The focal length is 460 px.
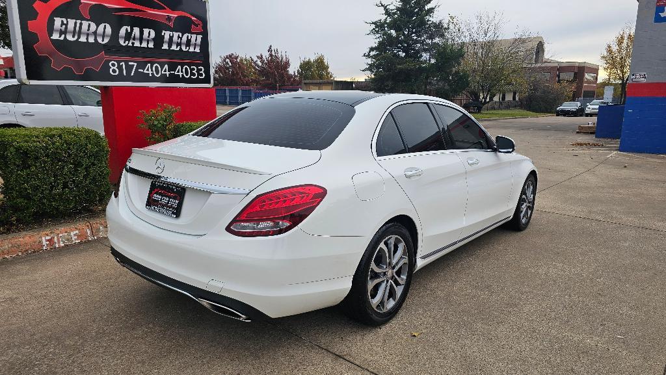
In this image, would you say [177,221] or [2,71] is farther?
[2,71]

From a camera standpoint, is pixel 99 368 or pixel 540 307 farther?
pixel 540 307

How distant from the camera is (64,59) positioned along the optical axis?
5.32m

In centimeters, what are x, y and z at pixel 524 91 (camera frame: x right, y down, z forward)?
(2122, -1059, 5088)

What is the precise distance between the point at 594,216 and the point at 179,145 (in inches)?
215

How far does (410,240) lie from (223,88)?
48.1 m

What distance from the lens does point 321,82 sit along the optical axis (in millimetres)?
65562

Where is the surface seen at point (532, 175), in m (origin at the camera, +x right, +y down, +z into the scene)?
(2.39, -0.15, 5.51)

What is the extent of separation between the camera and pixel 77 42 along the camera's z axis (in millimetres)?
5414

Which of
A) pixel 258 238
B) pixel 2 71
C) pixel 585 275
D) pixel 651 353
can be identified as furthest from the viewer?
pixel 2 71

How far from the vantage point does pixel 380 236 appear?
2934mm

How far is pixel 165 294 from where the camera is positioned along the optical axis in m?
3.56

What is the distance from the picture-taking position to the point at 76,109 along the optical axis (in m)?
8.37

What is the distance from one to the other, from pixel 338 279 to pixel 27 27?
464cm

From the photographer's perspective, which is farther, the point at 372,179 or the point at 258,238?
the point at 372,179

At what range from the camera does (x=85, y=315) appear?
3.23m

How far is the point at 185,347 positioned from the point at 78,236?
251cm

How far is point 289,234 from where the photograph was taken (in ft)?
7.97

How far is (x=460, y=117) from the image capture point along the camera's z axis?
4.38 metres

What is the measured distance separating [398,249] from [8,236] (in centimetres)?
364

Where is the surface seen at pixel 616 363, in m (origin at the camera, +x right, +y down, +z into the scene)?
(1.70, 1.06, 2.75)

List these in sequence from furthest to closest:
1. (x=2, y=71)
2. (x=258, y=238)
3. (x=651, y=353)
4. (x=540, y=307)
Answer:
(x=2, y=71)
(x=540, y=307)
(x=651, y=353)
(x=258, y=238)

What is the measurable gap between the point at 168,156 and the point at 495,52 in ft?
149
